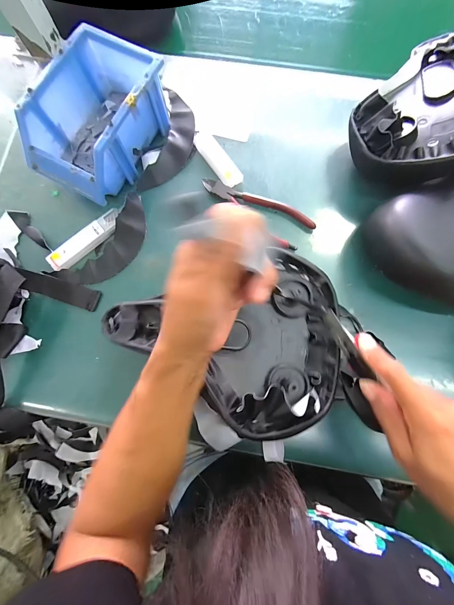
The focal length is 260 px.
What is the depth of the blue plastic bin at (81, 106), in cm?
32.9
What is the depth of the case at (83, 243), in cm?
33.6
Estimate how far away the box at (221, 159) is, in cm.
35.3
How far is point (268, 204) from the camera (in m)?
0.337
